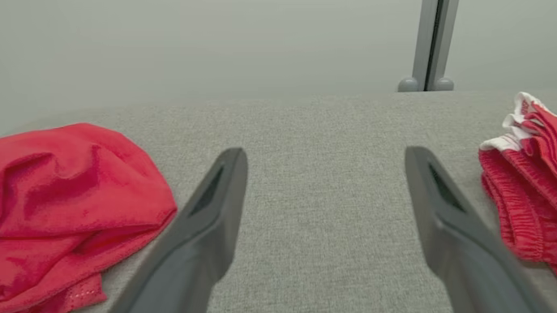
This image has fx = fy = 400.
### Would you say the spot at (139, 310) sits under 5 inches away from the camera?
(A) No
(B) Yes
(B)

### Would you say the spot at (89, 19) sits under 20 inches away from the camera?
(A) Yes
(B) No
(B)

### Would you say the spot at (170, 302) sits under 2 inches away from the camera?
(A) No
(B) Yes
(A)

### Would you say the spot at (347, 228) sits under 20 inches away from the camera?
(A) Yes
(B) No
(A)

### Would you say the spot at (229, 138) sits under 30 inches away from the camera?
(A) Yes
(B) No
(A)

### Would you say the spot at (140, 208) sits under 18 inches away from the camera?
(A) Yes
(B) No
(A)

